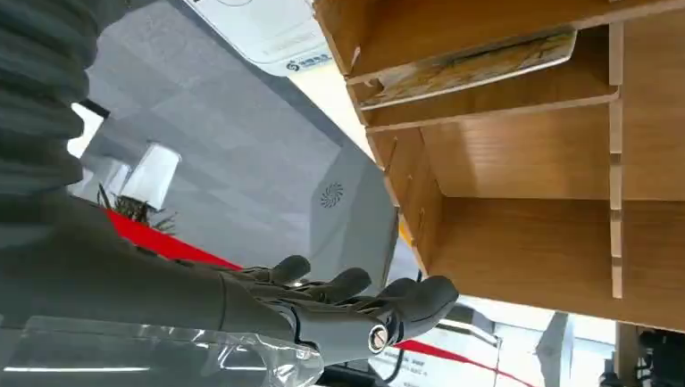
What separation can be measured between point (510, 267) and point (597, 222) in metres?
0.050

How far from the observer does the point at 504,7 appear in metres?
0.137

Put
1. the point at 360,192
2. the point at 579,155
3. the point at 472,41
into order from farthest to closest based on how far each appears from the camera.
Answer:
the point at 360,192
the point at 579,155
the point at 472,41

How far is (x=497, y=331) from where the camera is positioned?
517.9 cm

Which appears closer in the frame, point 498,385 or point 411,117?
point 411,117

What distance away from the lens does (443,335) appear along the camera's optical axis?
4.726 metres

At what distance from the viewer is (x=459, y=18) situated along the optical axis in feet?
0.486

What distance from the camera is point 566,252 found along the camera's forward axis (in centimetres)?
20.5

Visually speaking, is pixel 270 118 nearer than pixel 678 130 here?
No

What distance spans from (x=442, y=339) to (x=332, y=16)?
505.8 centimetres

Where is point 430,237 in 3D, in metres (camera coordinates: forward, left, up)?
(0.240, -0.054, -0.027)

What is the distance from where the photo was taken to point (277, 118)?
183.3 cm

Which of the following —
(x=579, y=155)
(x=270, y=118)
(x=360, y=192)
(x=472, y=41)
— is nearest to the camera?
(x=472, y=41)

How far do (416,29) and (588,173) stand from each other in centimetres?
12.1

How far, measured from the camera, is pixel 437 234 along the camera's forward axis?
9.76 inches

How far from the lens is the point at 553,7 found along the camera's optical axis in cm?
12.5

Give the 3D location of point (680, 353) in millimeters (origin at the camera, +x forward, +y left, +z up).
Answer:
(1422, -1249, -594)

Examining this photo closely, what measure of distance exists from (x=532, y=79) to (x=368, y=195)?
104.8 cm

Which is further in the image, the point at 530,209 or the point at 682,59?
the point at 530,209

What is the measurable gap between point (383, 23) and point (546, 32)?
0.073 m

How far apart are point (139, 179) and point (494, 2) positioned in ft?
9.105

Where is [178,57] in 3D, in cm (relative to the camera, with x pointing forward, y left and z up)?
(157.9, 67.6, 56.0)

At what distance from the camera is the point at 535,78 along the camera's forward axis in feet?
0.473
